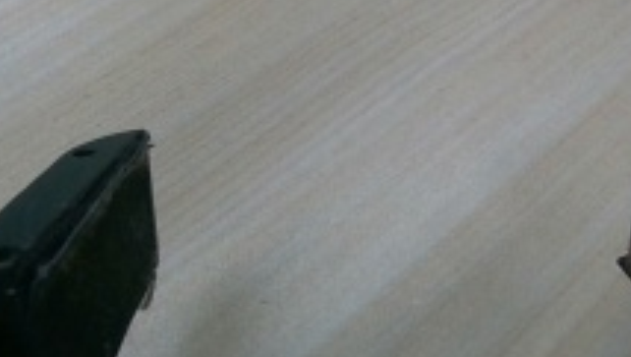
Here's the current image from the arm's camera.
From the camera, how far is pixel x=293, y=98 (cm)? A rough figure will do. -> 14 centimeters.
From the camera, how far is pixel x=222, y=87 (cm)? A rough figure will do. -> 15 centimeters.
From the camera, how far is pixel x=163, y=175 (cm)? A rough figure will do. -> 14 centimeters.
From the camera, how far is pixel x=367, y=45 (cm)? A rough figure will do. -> 15 centimeters.
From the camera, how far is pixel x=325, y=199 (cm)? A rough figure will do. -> 13 centimeters.
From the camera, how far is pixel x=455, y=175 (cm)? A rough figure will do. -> 13 centimeters.
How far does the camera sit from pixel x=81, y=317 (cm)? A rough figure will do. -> 8 centimeters.
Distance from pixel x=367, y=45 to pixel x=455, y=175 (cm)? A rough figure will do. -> 4 centimeters.
